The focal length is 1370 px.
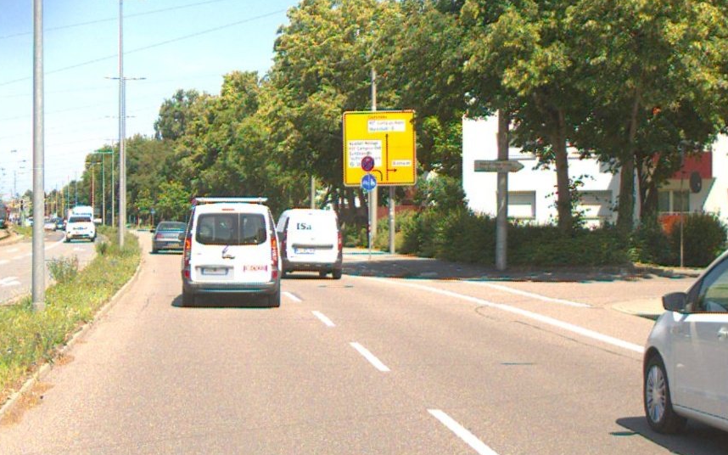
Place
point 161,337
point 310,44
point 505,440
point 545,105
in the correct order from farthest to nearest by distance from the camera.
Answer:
1. point 310,44
2. point 545,105
3. point 161,337
4. point 505,440

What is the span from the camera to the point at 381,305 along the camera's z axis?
2463 centimetres

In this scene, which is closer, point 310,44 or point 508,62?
point 508,62

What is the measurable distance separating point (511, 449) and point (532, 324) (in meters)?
11.1

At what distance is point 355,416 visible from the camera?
10950mm

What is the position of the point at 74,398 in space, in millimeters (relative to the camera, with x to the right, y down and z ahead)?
(-2459, 1383, 11475)

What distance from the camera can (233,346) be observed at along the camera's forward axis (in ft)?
53.3

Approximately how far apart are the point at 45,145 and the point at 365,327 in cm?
517

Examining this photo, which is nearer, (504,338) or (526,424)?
(526,424)

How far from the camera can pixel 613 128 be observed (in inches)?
1764

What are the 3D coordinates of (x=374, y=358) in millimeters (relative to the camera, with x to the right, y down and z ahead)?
(111, 1386, 15336)

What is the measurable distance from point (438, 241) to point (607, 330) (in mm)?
31786

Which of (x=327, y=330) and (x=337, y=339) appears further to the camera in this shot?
(x=327, y=330)

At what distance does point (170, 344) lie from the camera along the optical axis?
16.3 meters

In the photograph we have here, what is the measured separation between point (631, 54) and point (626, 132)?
189 inches

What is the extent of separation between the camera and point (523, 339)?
59.8 ft

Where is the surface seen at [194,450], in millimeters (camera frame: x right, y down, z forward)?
(-1118, 1399, 8986)

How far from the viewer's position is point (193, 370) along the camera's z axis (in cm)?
1373

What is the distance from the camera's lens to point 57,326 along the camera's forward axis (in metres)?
16.2

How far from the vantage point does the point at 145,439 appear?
9.51 m

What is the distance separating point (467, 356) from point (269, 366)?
2.60 meters

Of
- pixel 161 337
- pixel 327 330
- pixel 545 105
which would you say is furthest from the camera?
pixel 545 105

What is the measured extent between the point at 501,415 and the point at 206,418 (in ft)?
7.76
